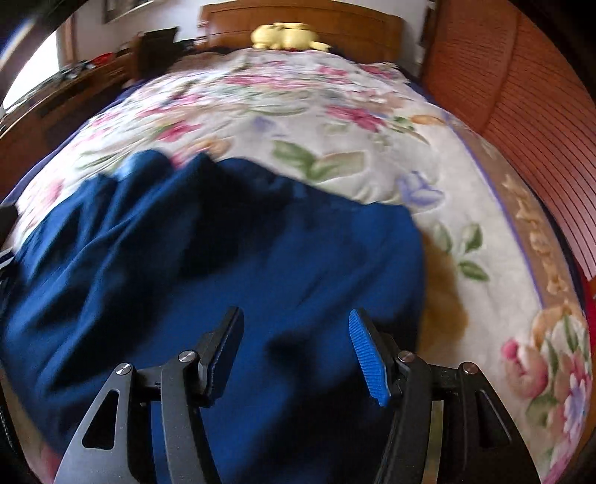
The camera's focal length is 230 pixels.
Comparing pixel 151,181 with pixel 183,341, the nearer to the camera is pixel 183,341.
In this image, the depth of pixel 298,169 is roughly 302 millimetres.
In the depth comparison of pixel 483,250 and pixel 334,147, the closer one is pixel 483,250.
